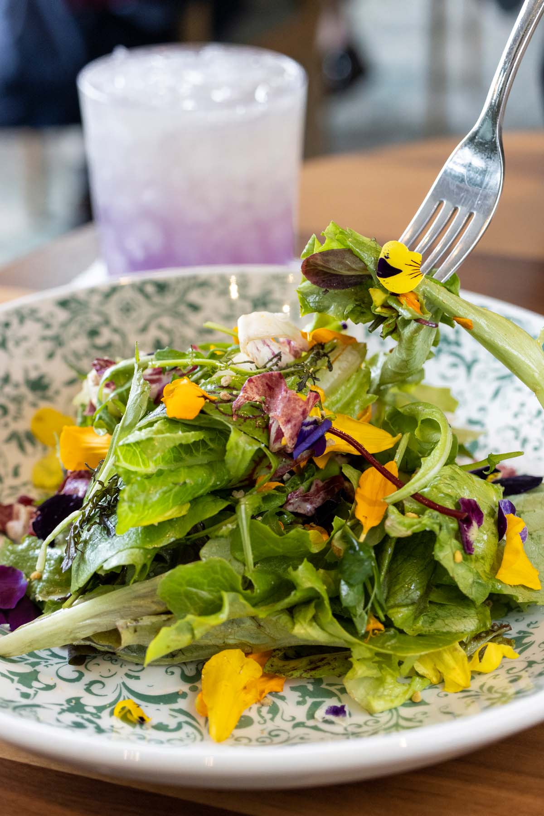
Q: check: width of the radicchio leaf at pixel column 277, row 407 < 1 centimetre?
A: no
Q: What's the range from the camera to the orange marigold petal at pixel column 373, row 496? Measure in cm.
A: 36.7 centimetres from the camera.
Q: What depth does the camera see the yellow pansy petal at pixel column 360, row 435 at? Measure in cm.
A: The yellow pansy petal at pixel column 360, row 435 sits about 38.1 centimetres away.
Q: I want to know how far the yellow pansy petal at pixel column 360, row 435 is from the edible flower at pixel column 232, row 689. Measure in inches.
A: Roughly 3.4 inches in a straight line.
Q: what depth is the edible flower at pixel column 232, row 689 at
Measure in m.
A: Maybe 0.345 metres.
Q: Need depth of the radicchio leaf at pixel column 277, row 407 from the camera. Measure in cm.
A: It's roughly 36.8 centimetres from the lens.
